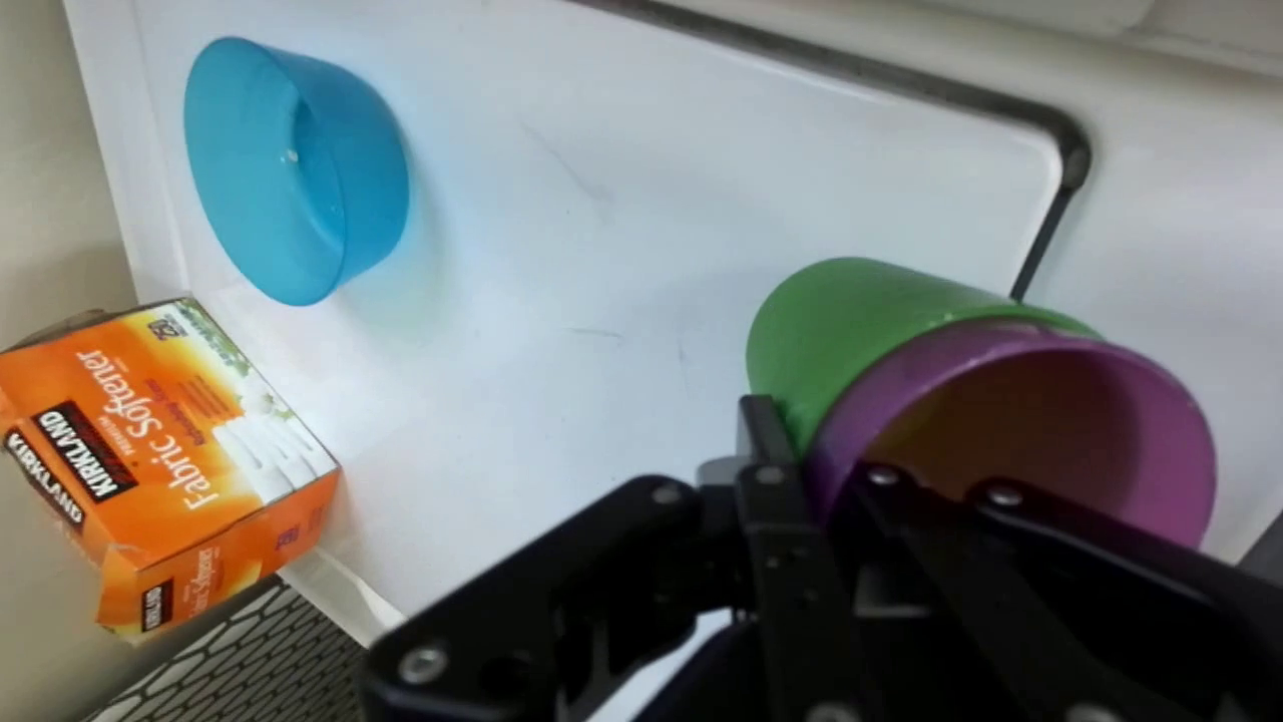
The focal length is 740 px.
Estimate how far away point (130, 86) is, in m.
0.454
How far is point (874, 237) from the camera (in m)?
0.231
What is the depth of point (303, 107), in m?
0.370
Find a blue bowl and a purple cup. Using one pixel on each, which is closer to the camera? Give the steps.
Blue bowl: at (296, 156), depth: about 38.7 cm
Purple cup: at (1035, 404), depth: about 17.6 cm
Compare the depths: 17.6 < 38.7
Closer: purple cup
